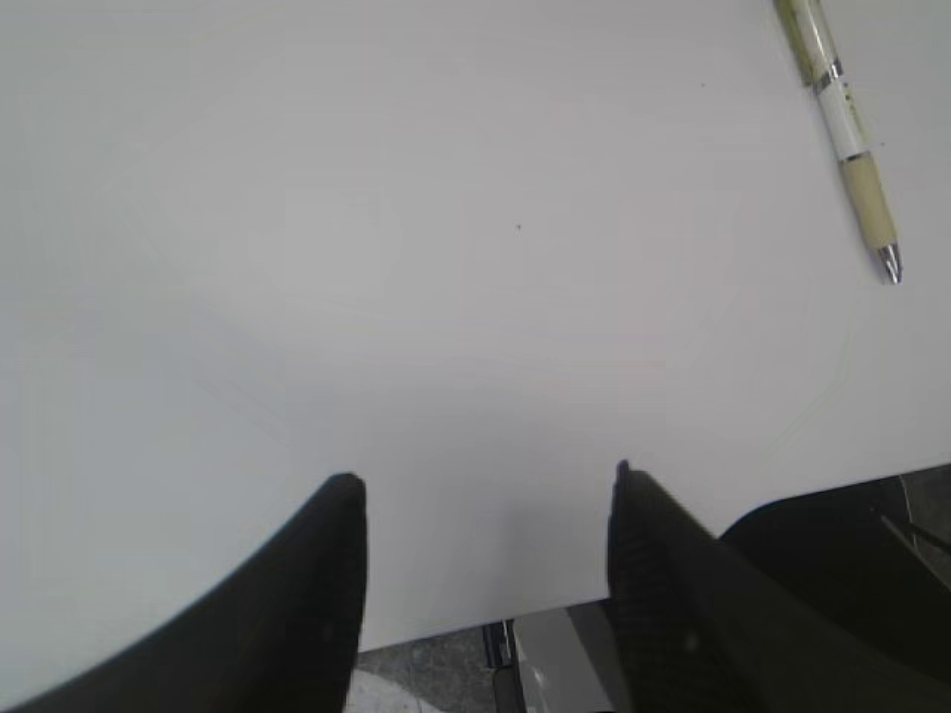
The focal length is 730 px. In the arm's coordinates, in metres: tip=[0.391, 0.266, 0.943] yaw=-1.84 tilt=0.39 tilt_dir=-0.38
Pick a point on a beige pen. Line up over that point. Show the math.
Beige pen: at (810, 37)
Spot straight below the gripper: (462, 419)
Offset right in the picture ~ 0.140 m
Offset up in the picture ~ 0.158 m
Picture right, in the arm's axes = (cos(yaw), sin(yaw)) = (cos(-1.84), sin(-1.84)) = (-0.266, -0.964)
Picture up, in the arm's axes = (-sin(yaw), cos(yaw)) = (0.964, -0.266)
Move = offset right * picture right + offset up * picture up = 0.140 * (-0.266, -0.964) + 0.158 * (0.964, -0.266) = (0.115, -0.177) m
Target = tip + move = (0.391, 0.266) + (0.115, -0.177) = (0.506, 0.089) m
Distance to move = sqrt(0.115**2 + (-0.177)**2) = 0.211 m
Lined up before the move (within 0.02 m)? 0.211 >= 0.02, so no
